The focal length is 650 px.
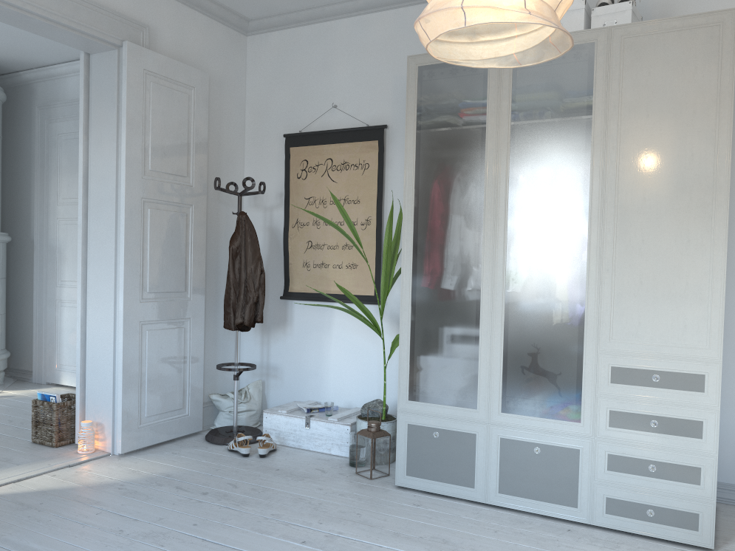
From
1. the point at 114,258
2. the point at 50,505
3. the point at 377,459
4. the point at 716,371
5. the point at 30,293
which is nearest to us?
the point at 716,371

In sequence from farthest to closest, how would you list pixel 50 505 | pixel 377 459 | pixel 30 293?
pixel 30 293
pixel 377 459
pixel 50 505

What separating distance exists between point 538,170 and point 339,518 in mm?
3954

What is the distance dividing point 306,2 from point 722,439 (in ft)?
11.5

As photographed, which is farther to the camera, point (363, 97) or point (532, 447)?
point (363, 97)

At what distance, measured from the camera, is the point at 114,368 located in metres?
3.75

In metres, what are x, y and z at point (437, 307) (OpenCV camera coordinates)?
(0.66, 0.30, 6.18)

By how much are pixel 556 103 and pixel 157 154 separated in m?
3.50

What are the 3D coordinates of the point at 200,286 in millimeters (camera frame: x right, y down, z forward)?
(-1081, 75, 4234)

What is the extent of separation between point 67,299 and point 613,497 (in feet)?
15.5

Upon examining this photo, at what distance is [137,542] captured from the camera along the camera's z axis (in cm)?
257

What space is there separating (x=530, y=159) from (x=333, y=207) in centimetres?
237

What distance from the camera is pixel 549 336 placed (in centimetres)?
548

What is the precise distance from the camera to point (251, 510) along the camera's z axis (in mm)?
2945

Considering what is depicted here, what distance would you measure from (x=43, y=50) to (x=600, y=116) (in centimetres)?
455

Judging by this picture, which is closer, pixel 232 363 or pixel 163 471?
pixel 163 471

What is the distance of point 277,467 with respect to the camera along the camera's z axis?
3588 mm

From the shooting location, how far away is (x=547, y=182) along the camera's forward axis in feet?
19.1

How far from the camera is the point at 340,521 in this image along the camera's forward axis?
2842 mm

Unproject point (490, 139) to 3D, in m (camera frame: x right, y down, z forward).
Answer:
(0.57, -0.64, 3.09)

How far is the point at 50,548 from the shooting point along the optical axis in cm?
250

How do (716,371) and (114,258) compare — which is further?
(114,258)

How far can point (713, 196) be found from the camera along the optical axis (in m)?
2.65
